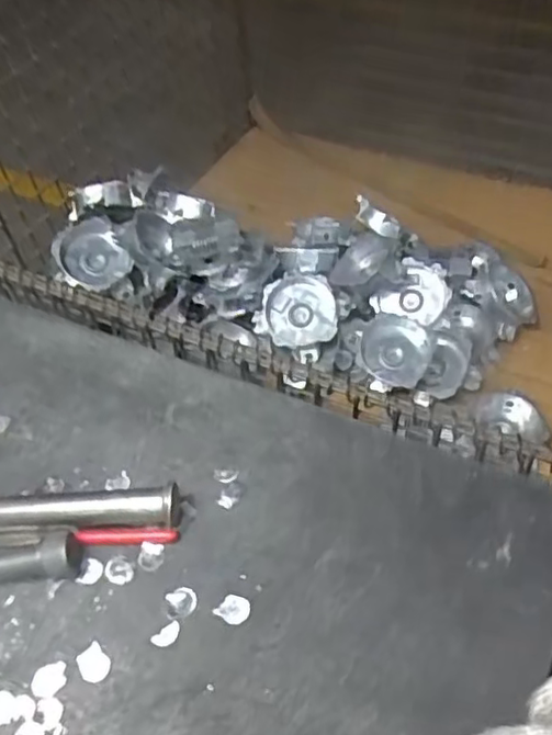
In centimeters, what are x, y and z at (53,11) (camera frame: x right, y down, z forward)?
(-40.4, -64.5, 131.8)

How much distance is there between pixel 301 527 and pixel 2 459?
19.7 centimetres

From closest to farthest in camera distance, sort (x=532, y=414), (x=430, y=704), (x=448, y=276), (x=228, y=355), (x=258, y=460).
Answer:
1. (x=430, y=704)
2. (x=258, y=460)
3. (x=228, y=355)
4. (x=532, y=414)
5. (x=448, y=276)

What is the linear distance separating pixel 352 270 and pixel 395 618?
1052 millimetres

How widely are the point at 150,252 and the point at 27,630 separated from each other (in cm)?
99.2

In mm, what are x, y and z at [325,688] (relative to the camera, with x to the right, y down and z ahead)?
(24, 156, 330)

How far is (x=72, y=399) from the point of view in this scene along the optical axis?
47.0 cm

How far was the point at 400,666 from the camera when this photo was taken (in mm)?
334

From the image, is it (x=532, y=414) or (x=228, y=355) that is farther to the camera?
(x=532, y=414)

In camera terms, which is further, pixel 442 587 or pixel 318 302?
pixel 318 302

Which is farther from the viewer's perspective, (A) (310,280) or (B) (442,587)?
(A) (310,280)

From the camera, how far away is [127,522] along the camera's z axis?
1.272 ft

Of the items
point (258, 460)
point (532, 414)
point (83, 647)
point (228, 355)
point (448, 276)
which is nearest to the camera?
point (83, 647)

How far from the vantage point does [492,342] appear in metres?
1.280

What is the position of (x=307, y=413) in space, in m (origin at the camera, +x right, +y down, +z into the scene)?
(0.020, 0.029, 0.437)

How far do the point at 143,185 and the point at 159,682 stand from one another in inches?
54.87

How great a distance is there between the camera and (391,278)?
4.206 ft

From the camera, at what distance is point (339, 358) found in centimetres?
130.9

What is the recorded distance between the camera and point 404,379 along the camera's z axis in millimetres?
1227

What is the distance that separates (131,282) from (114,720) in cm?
105.9

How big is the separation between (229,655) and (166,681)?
33 millimetres

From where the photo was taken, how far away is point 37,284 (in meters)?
1.017

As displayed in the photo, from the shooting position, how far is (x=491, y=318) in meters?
1.274
